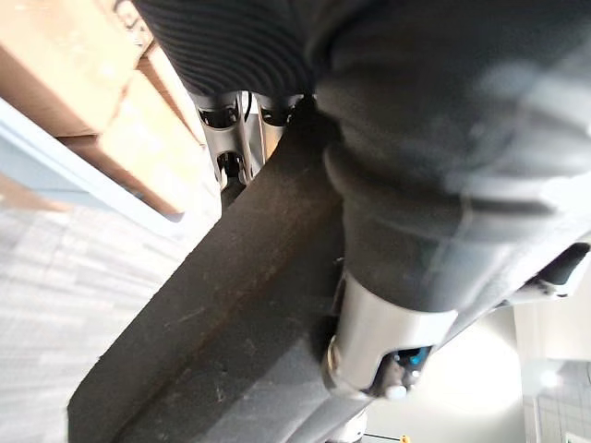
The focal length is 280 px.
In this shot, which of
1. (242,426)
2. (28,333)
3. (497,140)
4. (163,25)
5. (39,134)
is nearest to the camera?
(497,140)

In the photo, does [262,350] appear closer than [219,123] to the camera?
Yes

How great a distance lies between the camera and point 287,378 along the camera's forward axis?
9.3 cm

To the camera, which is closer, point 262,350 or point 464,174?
point 464,174

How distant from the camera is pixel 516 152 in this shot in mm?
52

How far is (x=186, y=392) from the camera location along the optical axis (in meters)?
0.088

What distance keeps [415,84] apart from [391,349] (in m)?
0.065

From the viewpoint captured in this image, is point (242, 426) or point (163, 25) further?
point (242, 426)

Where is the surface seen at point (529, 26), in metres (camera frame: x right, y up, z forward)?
(0.034, 0.030, 0.041)

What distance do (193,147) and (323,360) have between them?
75.5 centimetres

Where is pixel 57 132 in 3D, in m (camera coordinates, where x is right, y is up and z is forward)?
(-0.373, 0.145, 0.419)

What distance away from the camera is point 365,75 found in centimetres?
5.4

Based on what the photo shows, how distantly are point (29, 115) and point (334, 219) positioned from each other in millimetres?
522

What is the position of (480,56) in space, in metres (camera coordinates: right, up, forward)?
(0.028, 0.027, 0.044)

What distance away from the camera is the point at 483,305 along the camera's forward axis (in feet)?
0.302

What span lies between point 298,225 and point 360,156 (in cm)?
2.9

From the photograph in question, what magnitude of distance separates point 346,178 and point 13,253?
103.5 cm

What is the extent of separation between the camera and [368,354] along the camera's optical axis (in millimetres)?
80

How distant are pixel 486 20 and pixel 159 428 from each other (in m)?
0.131

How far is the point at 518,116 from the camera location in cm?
4.9

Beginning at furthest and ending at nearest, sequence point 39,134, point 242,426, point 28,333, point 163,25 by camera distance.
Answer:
1. point 28,333
2. point 39,134
3. point 242,426
4. point 163,25

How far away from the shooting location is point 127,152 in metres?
0.510

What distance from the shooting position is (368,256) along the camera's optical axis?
70mm
